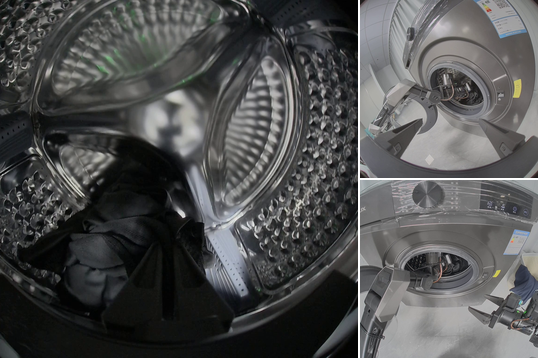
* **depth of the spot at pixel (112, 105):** 5.2 in
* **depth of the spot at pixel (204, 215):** 9.8 in
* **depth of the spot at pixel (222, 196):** 9.7 in
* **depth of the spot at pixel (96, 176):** 7.8 in
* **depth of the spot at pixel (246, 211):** 10.1 in
